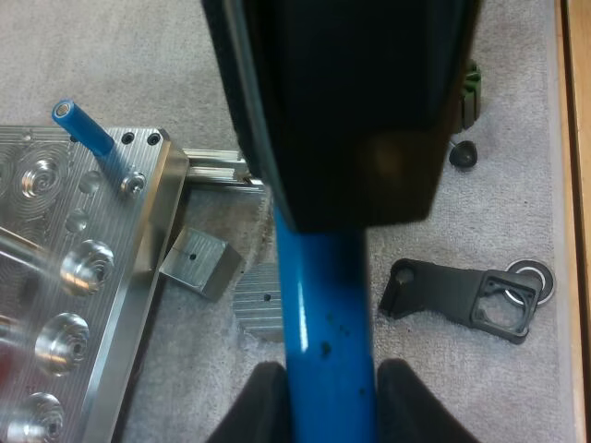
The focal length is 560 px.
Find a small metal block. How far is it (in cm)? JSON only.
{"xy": [201, 262], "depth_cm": 39.8}
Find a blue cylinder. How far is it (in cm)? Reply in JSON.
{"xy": [323, 267], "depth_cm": 8.6}
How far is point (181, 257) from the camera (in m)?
0.40
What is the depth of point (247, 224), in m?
0.43
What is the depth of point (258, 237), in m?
0.42
